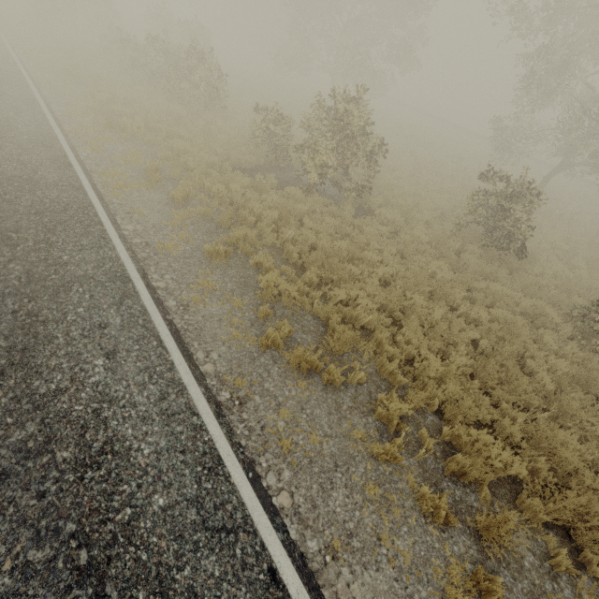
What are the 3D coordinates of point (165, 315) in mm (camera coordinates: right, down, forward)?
(-2554, 311, 5695)

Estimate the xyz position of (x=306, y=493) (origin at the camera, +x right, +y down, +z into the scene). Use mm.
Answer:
(97, 2693, 4152)

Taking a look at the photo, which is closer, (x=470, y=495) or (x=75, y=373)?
(x=75, y=373)

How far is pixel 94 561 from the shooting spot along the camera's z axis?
3027 millimetres

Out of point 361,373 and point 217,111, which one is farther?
point 217,111

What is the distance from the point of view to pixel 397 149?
21703 millimetres

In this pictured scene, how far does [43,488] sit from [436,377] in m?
6.44

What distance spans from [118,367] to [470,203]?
481 inches

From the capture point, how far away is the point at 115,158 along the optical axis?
33.2ft

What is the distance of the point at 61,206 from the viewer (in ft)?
23.7

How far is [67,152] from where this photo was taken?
9430 millimetres

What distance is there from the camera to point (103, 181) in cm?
893

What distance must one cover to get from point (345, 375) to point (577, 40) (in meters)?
22.2

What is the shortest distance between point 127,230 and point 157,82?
15.3 meters

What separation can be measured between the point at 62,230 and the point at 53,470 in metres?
5.25

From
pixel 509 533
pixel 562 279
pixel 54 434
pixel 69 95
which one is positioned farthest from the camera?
pixel 69 95

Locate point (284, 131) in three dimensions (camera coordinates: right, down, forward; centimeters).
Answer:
(-68, -737, 1314)

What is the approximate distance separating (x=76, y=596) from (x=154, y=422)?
5.68ft

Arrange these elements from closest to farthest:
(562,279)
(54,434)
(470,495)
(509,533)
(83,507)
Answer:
(83,507)
(54,434)
(509,533)
(470,495)
(562,279)

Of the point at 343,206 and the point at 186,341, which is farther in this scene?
the point at 343,206

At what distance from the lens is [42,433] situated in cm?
371

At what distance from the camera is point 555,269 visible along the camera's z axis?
12.0m
